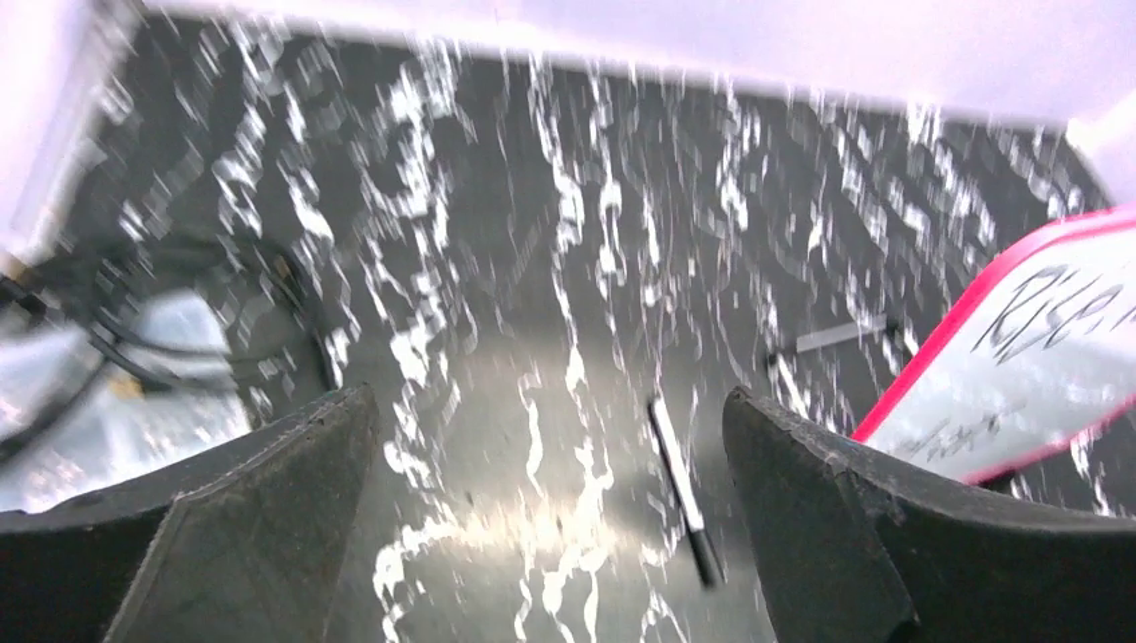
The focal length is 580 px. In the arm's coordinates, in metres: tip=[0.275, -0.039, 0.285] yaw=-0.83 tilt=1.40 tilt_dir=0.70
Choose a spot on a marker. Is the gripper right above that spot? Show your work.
Marker: pixel (707, 561)
Going straight down, the gripper lands at: (462, 551)
Gap right in the picture ≈ 0.173 m
Gap up in the picture ≈ -0.001 m
Picture right, in the arm's axes = (cos(yaw), sin(yaw)) = (cos(-0.83), sin(-0.83)) = (0.675, -0.738)
Picture up, in the arm's axes = (-sin(yaw), cos(yaw)) = (0.738, 0.675)
Move = gap right · picture right + gap up · picture up = 0.173 · (0.675, -0.738) + (-0.001) · (0.738, 0.675) = (0.116, -0.128) m
Goal = tip + move = (0.275, -0.039) + (0.116, -0.128) = (0.391, -0.167) m
Length of the move = √(0.116² + (-0.128)²) = 0.173 m
Lined up (within 0.02 m)? 0.173 ≥ 0.02, so no
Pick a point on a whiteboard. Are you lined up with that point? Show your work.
Whiteboard: pixel (1016, 381)
Going straight down, the gripper lands at: (462, 551)
Gap right in the picture ≈ 0.284 m
Gap up in the picture ≈ 0.072 m
Picture right, in the arm's axes = (cos(yaw), sin(yaw)) = (cos(-0.83), sin(-0.83)) = (0.675, -0.738)
Picture up, in the arm's axes = (-sin(yaw), cos(yaw)) = (0.738, 0.675)
Move = gap right · picture right + gap up · picture up = 0.284 · (0.675, -0.738) + 0.072 · (0.738, 0.675) = (0.245, -0.161) m
Goal = tip + move = (0.275, -0.039) + (0.245, -0.161) = (0.520, -0.200) m
Length of the move = √(0.245² + (-0.161)²) = 0.293 m
Lined up (within 0.02 m)? 0.293 ≥ 0.02, so no
